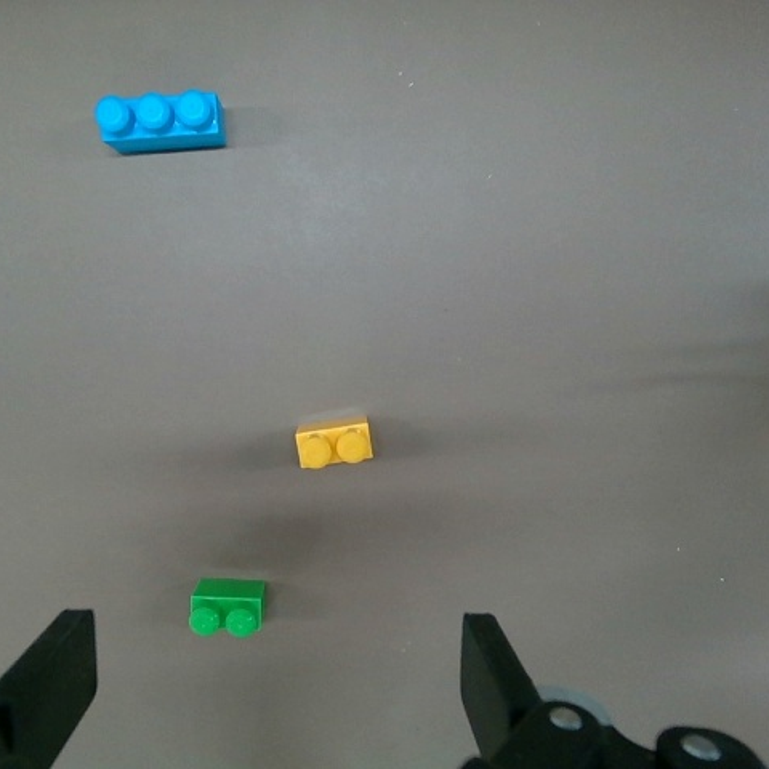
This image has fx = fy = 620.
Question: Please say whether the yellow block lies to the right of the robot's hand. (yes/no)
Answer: Yes

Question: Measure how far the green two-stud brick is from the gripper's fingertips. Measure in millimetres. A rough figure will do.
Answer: 410

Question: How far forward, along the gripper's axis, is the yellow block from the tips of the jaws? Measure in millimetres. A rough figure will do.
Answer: 358

